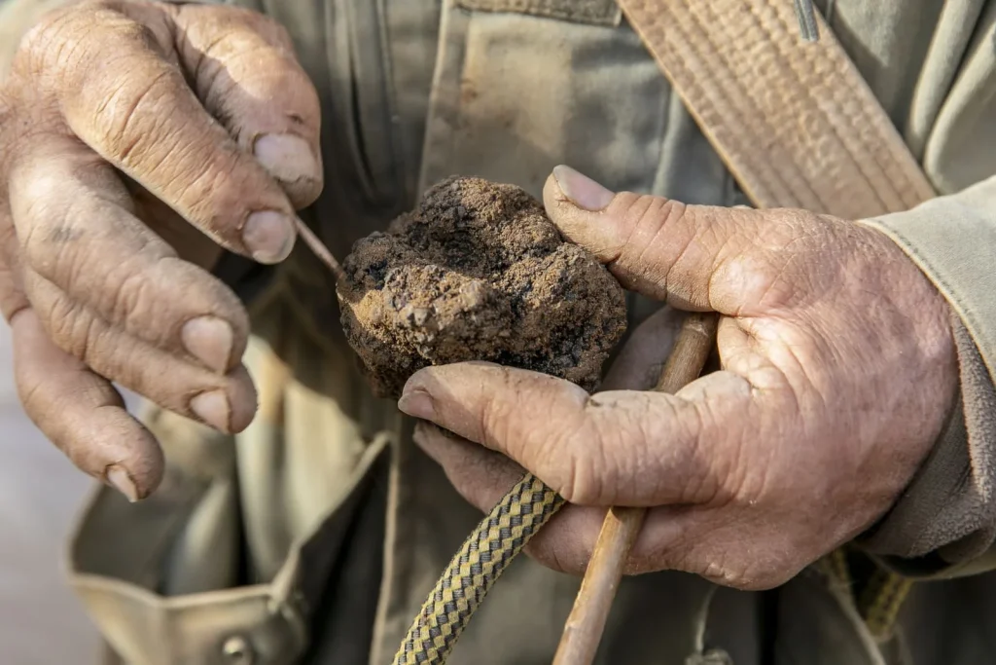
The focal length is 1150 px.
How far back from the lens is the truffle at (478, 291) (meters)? 0.276
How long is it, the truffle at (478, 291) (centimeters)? 7.2
